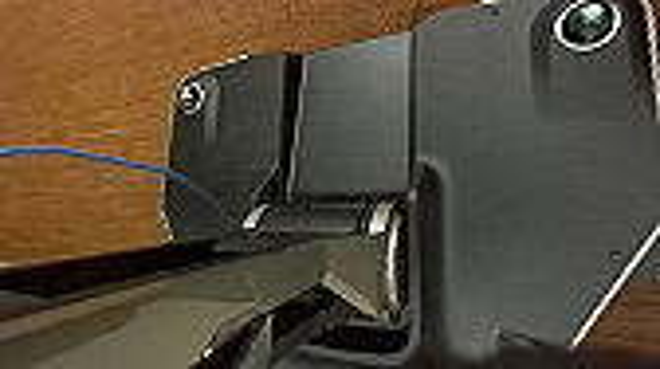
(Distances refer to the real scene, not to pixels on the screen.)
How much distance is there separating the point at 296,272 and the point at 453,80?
304 mm

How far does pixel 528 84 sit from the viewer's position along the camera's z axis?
0.384m

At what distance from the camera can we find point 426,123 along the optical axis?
1.368 feet

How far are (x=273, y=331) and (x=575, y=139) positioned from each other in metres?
0.346

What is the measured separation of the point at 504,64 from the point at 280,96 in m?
0.291

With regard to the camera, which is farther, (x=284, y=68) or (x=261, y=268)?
(x=284, y=68)

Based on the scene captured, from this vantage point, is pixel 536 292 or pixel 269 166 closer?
pixel 536 292

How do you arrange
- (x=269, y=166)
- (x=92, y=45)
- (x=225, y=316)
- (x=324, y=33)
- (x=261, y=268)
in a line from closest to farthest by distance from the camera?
(x=225, y=316)
(x=261, y=268)
(x=269, y=166)
(x=324, y=33)
(x=92, y=45)

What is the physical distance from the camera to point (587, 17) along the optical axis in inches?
13.94

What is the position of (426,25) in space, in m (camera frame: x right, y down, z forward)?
(0.120, -0.198, 0.441)

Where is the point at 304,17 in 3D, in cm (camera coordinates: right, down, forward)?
(-5.4, -36.5, 77.4)

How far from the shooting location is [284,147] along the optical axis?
507 millimetres

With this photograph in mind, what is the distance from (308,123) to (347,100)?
6.7 cm

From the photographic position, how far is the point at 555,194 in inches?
14.37

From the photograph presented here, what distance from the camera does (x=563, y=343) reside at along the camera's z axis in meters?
0.346

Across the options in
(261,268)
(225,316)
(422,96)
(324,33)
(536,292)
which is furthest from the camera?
(324,33)

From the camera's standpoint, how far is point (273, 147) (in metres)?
0.506

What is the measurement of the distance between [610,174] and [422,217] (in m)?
0.185

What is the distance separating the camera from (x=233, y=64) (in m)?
0.567

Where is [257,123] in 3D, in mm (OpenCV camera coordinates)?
(-106, -90, 526)

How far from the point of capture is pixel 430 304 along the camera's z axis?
38.7 centimetres

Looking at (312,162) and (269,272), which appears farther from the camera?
(312,162)

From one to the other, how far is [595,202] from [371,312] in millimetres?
246
